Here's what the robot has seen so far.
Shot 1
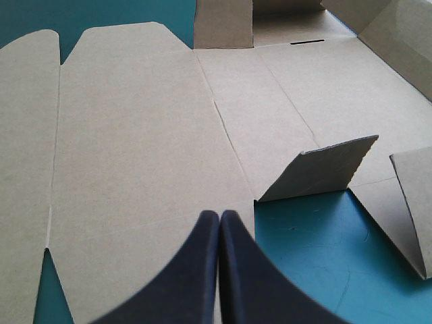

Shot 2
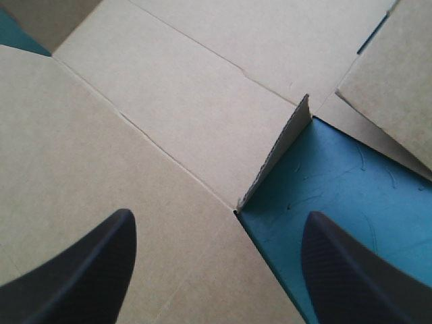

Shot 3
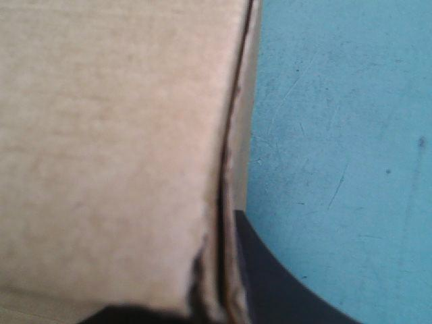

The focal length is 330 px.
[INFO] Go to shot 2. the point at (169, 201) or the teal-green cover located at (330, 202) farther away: the point at (169, 201)
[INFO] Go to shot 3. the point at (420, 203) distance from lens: 262 mm
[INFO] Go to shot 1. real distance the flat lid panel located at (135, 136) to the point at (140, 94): 76 mm
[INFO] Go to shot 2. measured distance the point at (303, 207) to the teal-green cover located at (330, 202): 20 mm
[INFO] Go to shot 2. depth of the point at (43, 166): 351 mm
